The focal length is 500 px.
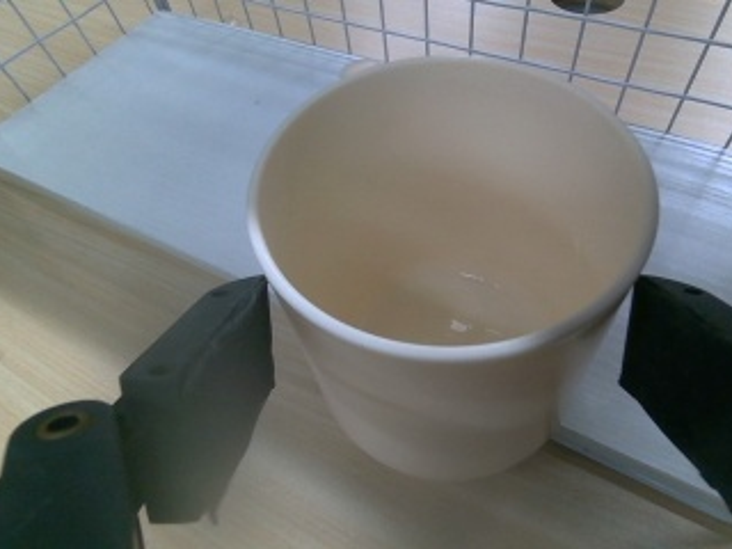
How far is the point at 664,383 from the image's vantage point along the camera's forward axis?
8.6 cm

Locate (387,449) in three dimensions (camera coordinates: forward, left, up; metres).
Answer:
(0.114, -0.005, -0.040)

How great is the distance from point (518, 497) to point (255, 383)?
11.3 centimetres

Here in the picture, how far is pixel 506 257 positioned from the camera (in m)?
0.162

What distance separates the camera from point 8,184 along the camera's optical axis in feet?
0.943

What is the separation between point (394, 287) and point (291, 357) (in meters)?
0.056

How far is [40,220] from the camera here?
0.268 m

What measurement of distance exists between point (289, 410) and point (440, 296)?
0.072 meters

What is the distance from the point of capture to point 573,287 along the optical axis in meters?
0.132

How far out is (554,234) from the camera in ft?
0.441

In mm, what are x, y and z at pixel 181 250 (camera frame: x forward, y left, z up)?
(223, 80, 10)

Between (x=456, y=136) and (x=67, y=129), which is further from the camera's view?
(x=67, y=129)

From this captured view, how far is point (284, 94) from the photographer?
27.8 centimetres

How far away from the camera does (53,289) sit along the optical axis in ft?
0.788

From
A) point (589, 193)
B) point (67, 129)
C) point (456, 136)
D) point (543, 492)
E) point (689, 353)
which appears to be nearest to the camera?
point (689, 353)

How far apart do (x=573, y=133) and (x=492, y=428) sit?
0.212 ft

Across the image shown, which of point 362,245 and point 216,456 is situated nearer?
point 216,456
